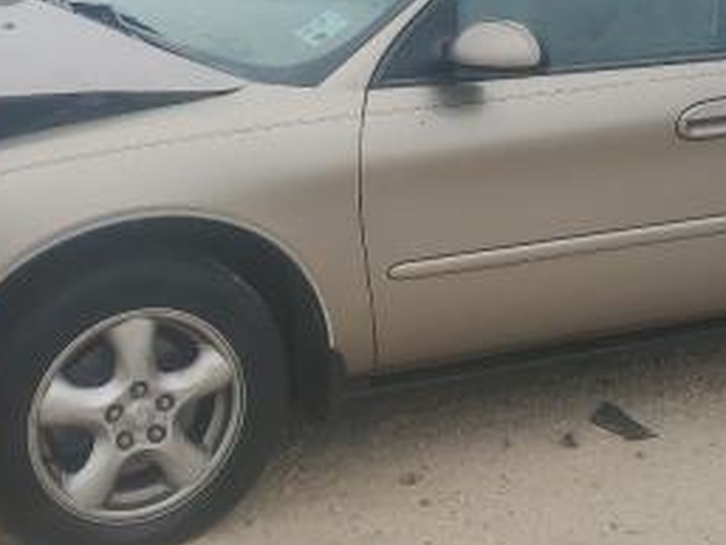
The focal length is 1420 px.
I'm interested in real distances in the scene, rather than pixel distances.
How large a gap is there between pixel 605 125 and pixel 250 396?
1.09 m

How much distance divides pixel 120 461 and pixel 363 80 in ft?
3.28

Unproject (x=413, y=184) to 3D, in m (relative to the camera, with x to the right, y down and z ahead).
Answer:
(0.12, -0.20, 3.23)

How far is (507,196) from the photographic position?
3355mm

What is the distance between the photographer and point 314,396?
3.37 m

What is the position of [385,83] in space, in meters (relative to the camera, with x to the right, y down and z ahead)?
(0.05, -0.43, 3.22)

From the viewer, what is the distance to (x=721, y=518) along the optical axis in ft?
11.4

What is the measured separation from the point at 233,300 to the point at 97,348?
305 mm

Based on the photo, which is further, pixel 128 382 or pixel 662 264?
pixel 662 264

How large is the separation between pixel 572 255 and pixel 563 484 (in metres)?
0.58

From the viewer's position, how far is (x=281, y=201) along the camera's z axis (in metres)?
3.09

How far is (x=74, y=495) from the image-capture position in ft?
10.0

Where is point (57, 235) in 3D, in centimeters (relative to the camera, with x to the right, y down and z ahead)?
(-61, -7, 286)

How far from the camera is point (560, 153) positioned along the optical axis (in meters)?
3.40

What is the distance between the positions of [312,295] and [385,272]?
0.18 meters

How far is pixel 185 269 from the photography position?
3.03 metres

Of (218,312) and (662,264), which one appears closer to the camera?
(218,312)

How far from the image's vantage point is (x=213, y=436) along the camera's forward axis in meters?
3.20

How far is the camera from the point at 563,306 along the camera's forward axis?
3.53m

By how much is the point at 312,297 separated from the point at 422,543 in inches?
24.8
